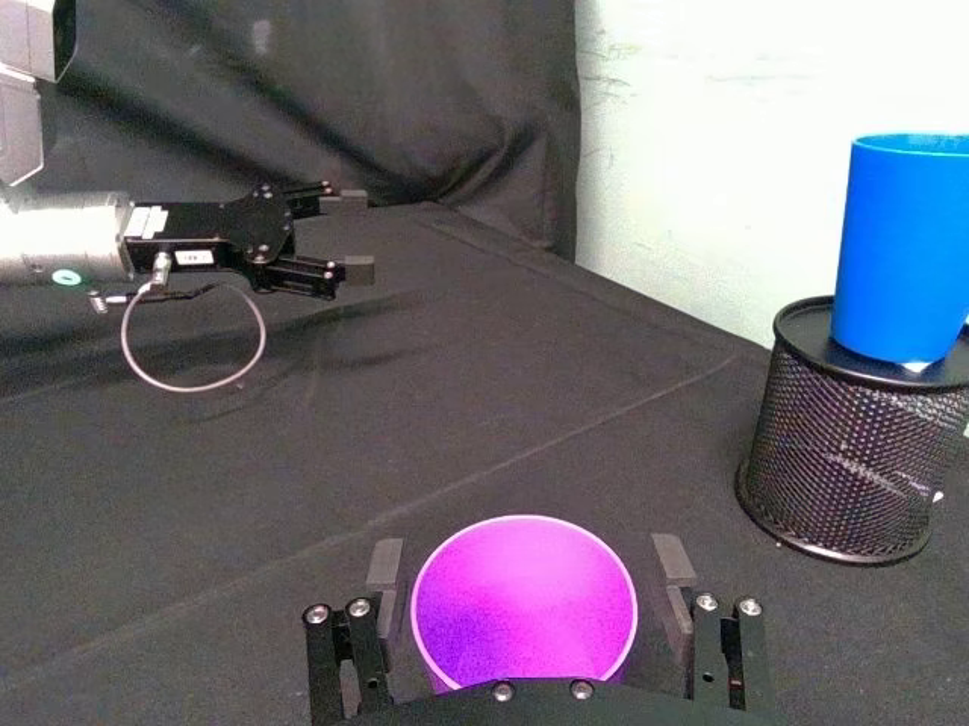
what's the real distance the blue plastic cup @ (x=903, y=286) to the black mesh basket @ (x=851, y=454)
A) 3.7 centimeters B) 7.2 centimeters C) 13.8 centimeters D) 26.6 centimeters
B
